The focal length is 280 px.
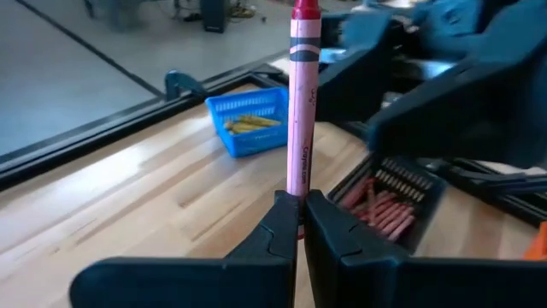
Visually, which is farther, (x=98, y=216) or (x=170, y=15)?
(x=170, y=15)

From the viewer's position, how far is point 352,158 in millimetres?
487

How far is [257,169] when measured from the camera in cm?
43.8

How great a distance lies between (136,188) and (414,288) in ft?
1.33

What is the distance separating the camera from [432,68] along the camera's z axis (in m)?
0.14

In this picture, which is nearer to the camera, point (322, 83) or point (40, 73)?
point (322, 83)

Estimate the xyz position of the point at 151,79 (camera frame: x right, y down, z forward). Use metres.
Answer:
(-1.040, -0.648, 2.317)

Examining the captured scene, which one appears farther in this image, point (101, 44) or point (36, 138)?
point (101, 44)

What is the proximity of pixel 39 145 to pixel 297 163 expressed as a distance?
6.733ft

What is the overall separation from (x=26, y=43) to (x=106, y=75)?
3.239ft

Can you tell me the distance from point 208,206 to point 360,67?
0.968ft

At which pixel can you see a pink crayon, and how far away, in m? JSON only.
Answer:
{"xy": [301, 102], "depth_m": 0.085}

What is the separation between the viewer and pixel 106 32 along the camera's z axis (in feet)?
9.63

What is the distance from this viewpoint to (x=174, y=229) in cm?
34.1

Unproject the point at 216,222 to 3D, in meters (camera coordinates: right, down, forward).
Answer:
(-0.075, 0.086, 0.356)

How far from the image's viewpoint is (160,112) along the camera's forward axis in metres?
0.49

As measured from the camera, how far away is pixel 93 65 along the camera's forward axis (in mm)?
2382

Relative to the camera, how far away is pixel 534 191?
39.4 centimetres
